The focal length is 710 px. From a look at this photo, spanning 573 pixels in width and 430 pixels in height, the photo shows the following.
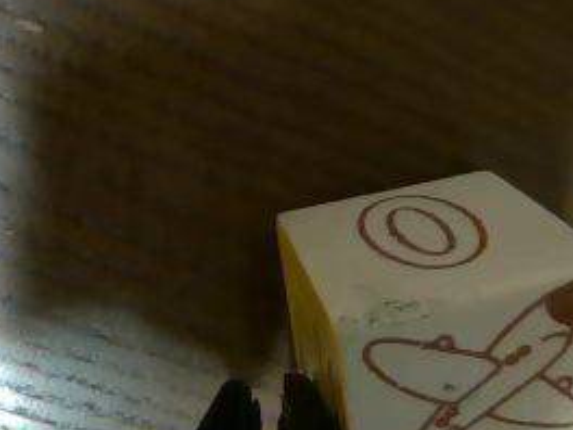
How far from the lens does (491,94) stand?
0.097 metres

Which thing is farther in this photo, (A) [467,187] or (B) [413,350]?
(A) [467,187]

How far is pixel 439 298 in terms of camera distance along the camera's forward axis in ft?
0.249

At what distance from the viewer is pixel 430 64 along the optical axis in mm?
94

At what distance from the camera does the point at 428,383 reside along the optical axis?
7.8cm

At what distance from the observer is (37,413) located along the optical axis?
0.100 metres

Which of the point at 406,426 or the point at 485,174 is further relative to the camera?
the point at 485,174

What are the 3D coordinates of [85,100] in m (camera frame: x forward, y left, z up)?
(0.085, 0.025, 0.014)

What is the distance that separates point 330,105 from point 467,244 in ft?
0.082

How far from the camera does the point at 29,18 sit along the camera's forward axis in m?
0.080

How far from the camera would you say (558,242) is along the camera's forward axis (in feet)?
0.271

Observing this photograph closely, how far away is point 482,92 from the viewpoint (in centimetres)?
9.7

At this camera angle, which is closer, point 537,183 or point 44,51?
point 44,51

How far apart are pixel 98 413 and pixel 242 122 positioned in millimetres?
47

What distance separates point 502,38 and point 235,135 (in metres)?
0.038

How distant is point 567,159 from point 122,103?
6.4cm

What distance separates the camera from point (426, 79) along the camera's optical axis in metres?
0.094

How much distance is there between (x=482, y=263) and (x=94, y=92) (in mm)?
50

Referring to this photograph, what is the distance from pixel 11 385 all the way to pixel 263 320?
0.119ft

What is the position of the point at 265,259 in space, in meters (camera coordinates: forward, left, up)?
(0.099, 0.003, -0.006)

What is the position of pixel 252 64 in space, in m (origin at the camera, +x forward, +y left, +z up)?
(0.088, 0.004, 0.019)
